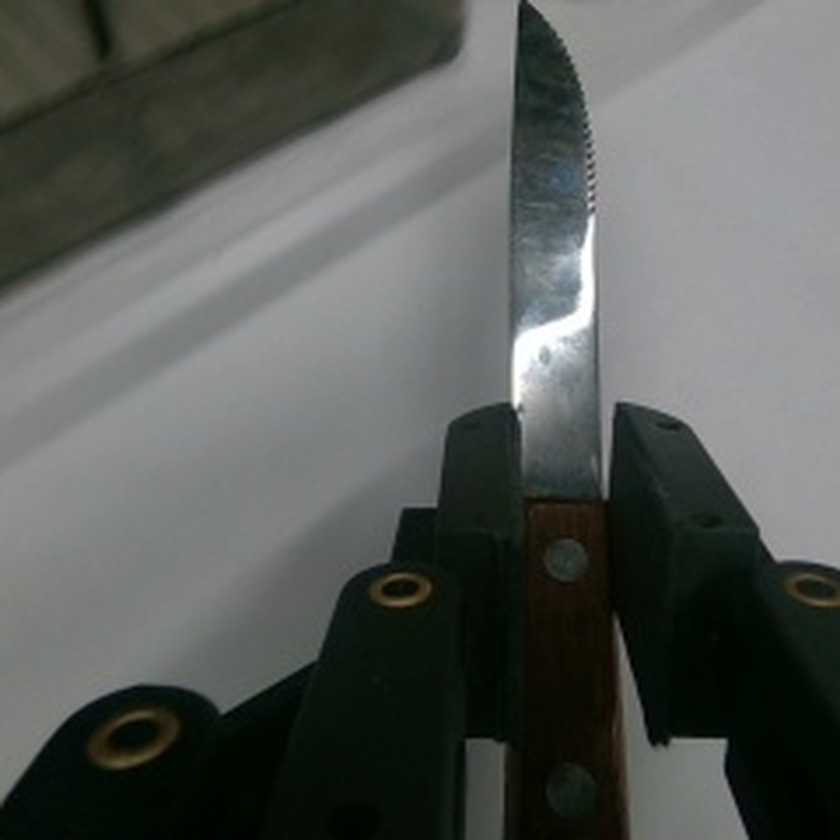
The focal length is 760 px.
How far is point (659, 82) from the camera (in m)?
0.189
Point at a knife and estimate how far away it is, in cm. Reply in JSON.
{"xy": [561, 778], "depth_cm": 7.7}
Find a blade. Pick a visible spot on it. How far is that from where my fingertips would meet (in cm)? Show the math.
Where the fingertips would meet: pixel (558, 470), depth ≈ 11.4 cm
Blade: pixel (551, 190), depth ≈ 11.4 cm
Forward = object depth - fingertip depth = 11.4 - 11.4 = 0.0 cm
Right of the fingertips ≈ -0.1 cm
Down from the fingertips ≈ -4.2 cm
Straight-line distance = √(forward² + right² + down²) = √(0.0² + (-0.1)² + (-4.2)²) = 4.2 cm
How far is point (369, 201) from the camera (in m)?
0.163
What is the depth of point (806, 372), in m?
0.151
